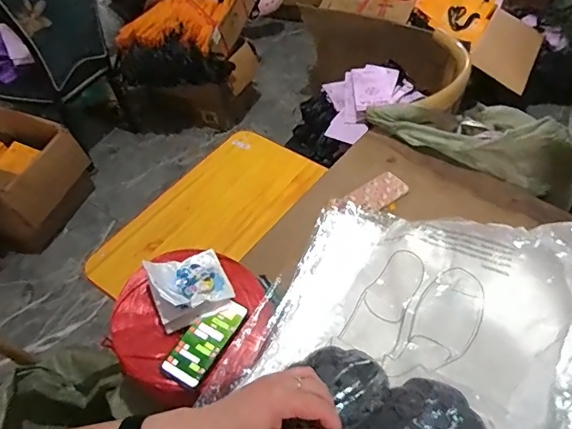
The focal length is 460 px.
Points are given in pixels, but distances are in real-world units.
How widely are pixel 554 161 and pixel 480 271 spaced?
0.844 meters

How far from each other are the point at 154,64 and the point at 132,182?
54.9 centimetres

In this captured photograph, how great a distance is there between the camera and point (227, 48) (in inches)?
84.64

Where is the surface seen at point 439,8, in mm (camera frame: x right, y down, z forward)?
(785, -1052, 2352)

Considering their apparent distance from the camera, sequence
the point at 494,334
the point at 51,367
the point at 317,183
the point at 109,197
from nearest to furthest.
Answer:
the point at 494,334, the point at 51,367, the point at 317,183, the point at 109,197

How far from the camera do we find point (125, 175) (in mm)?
2179

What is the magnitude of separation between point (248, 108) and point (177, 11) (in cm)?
61.2

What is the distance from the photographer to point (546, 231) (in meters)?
0.481

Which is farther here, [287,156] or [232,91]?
[232,91]

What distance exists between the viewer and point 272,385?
427 mm

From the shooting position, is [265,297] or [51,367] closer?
[265,297]

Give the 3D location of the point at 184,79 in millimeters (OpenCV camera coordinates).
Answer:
(-473, -631, 2152)

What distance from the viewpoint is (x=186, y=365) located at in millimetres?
756

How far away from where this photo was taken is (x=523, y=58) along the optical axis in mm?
2332

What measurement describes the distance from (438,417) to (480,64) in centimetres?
196.0

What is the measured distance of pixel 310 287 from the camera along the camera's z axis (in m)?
0.655

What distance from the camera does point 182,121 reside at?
2.351 metres

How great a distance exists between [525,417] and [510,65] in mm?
2172

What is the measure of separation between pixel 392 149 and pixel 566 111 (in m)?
1.745

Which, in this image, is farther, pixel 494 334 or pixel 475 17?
pixel 475 17

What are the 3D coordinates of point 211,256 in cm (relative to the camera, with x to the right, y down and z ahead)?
(-14.2, 7.9, 87.2)

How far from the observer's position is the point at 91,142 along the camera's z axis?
2228 millimetres

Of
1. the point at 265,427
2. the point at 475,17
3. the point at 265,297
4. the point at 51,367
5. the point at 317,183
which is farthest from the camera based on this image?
the point at 475,17
